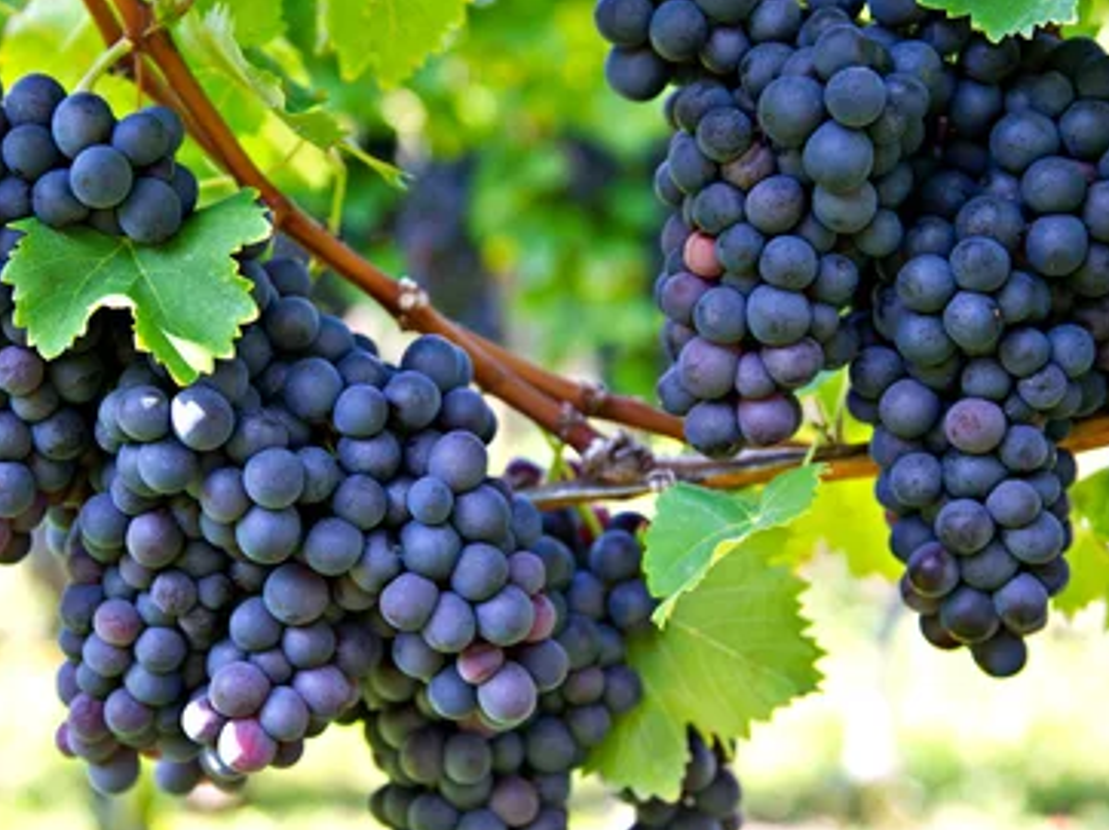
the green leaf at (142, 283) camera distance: 55.6 centimeters
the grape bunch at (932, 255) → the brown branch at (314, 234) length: 14.9 centimeters
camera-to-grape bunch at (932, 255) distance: 57.2 centimeters
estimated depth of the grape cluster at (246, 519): 56.3 centimeters
